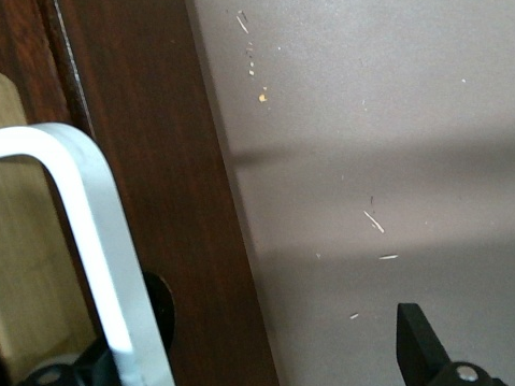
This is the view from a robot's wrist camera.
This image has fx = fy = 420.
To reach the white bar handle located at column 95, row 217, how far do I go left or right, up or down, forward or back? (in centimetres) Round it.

Left 4 cm; up 5 cm; back 5 cm.

